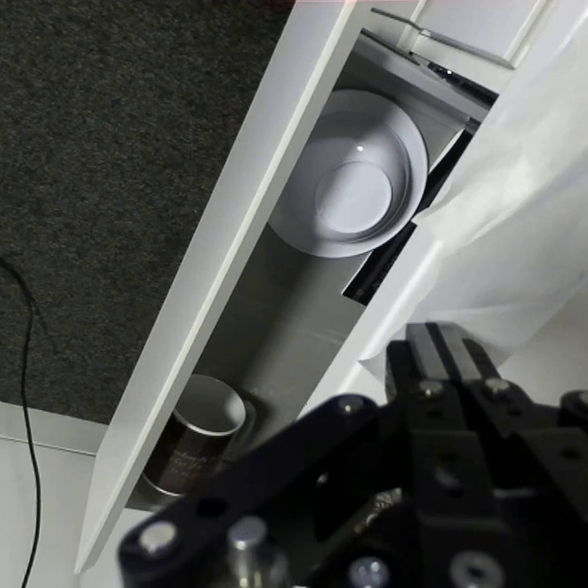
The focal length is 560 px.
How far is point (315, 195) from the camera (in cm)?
49.1
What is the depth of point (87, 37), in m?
1.052
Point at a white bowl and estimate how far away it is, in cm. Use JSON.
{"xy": [354, 193], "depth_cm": 49.3}
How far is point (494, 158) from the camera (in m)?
0.332
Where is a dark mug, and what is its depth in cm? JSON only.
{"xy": [195, 433], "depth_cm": 56.2}
